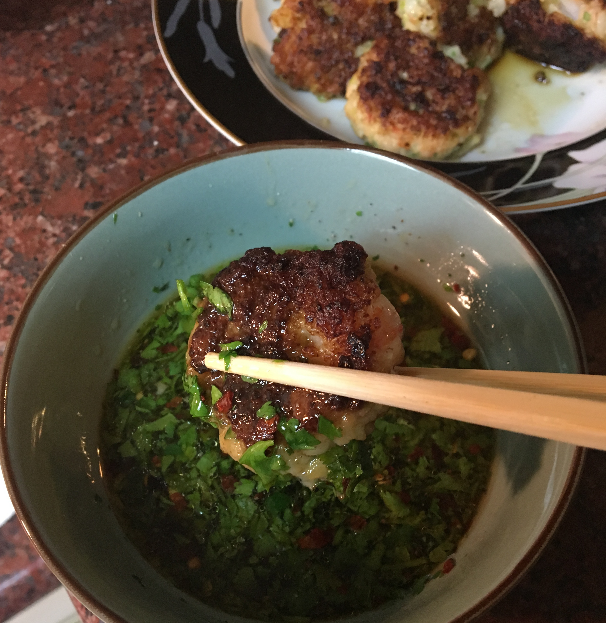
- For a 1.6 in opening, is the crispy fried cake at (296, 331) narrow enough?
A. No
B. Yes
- A
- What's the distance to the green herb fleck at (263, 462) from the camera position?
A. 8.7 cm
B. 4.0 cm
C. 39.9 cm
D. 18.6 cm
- D
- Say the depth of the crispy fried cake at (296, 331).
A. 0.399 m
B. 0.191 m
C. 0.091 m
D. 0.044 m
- B
